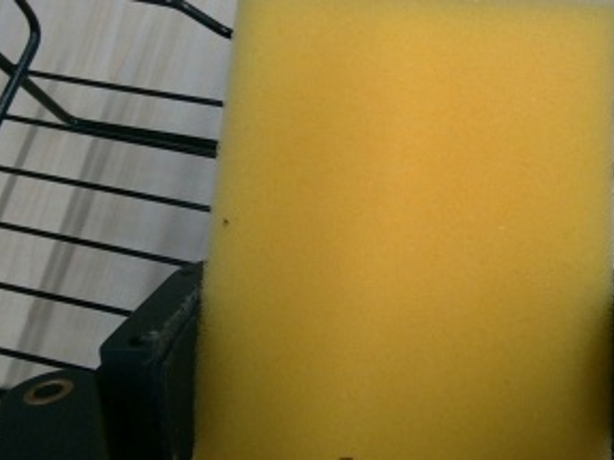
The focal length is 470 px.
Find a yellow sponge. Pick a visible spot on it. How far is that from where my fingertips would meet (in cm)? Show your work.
Where the fingertips would meet: pixel (392, 287), depth ≈ 11.4 cm
Yellow sponge: pixel (405, 392), depth ≈ 7.1 cm
Ahead = object depth − fingertip depth = 7.1 − 11.4 = -4.3 cm
Right of the fingertips ≈ -0.2 cm
Down from the fingertips ≈ 1.3 cm
Distance = √(ahead² + right² + down²) = √((-4.3)² + (-0.2)² + 1.3²) = 4.5 cm
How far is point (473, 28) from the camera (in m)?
0.07
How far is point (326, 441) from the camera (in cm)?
7.1
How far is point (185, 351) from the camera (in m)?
0.07
